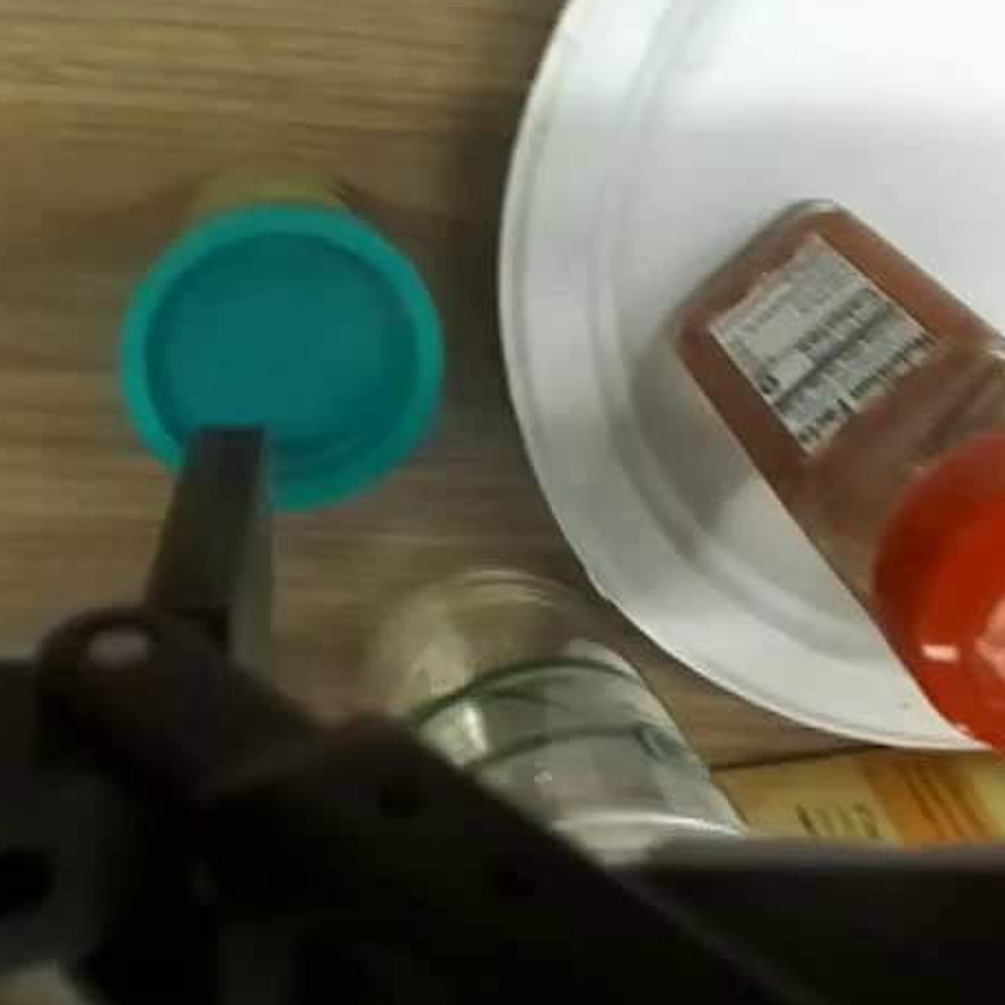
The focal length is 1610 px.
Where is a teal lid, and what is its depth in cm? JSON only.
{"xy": [280, 335], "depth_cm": 25.4}
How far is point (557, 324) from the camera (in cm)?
29.1
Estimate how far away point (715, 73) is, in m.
0.30
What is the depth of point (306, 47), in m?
0.29
